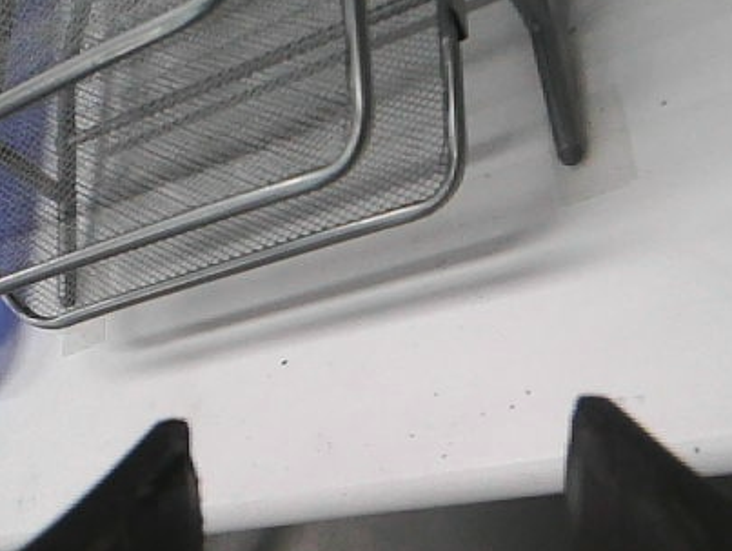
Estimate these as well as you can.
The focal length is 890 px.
The camera depth at the surface at (97, 379) is 45.8 centimetres.
In camera coordinates, the surface at (420, 13) has a depth of 38.6 centimetres.
Of the surface at (387, 351) and the surface at (59, 126), the one sitting further away is the surface at (59, 126).
The vector from the surface at (643, 526) to the surface at (387, 351) has a length of 27.5 centimetres.
The surface at (643, 526) appears at a camera distance of 8.6 centimetres.
Along the camera's viewing axis, the surface at (60, 148) is 49.0 centimetres out.
A string stretched from the surface at (59, 126) to the surface at (420, 13) would measure 22.3 centimetres.
